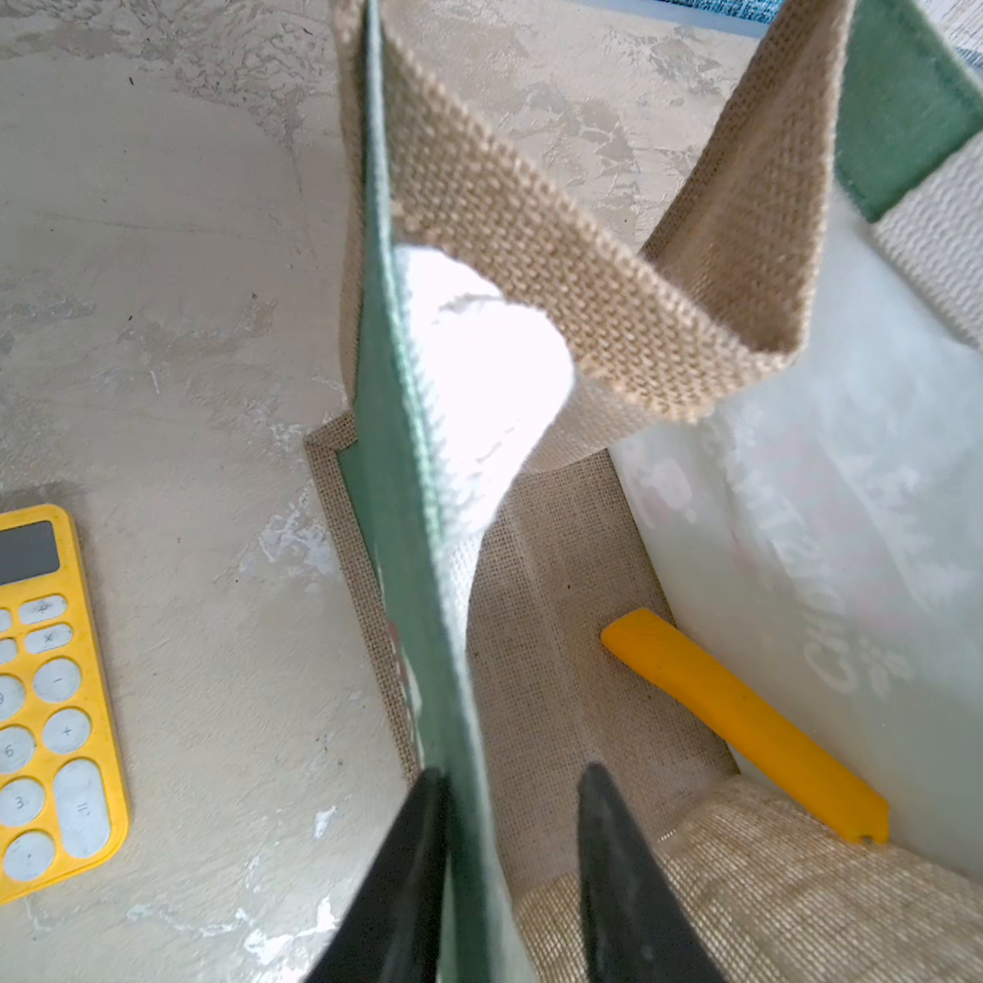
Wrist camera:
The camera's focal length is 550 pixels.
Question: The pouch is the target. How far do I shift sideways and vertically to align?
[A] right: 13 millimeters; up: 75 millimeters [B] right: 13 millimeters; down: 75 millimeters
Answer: [A]

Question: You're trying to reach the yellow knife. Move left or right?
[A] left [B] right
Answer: [B]

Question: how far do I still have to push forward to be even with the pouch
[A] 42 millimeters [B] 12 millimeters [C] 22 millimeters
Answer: [C]

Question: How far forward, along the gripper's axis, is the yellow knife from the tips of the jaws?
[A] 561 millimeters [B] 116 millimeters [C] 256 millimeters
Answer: [B]

